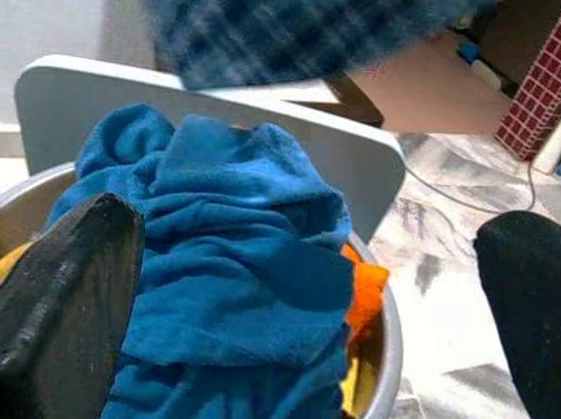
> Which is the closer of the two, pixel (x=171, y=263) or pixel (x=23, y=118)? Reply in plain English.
The nearer one is pixel (x=171, y=263).
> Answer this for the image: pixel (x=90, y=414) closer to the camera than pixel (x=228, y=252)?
Yes
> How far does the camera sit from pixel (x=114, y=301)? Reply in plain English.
It's about 9 cm away.
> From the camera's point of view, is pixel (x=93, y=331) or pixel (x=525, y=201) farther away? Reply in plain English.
Pixel (x=525, y=201) is more distant.
